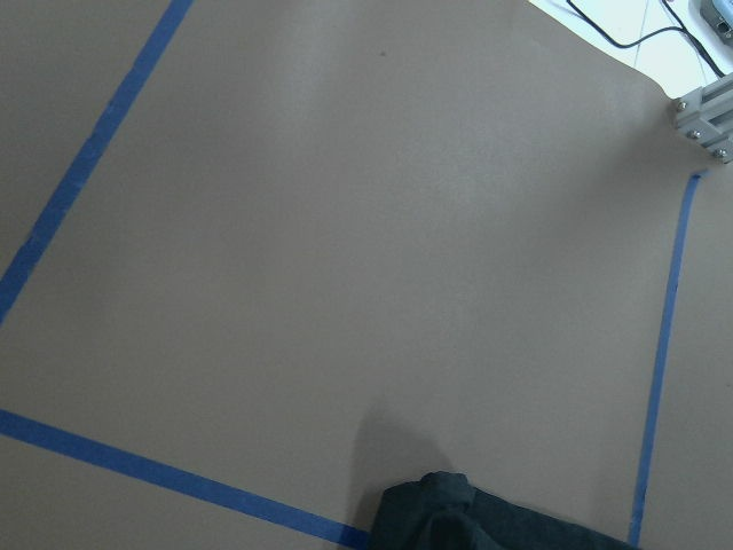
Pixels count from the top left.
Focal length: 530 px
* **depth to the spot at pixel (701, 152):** 46 cm
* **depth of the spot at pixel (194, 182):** 29 cm
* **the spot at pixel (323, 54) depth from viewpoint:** 34 cm
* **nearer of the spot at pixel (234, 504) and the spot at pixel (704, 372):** the spot at pixel (234, 504)
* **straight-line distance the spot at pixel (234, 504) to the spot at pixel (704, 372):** 36 cm
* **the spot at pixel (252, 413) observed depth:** 28 cm
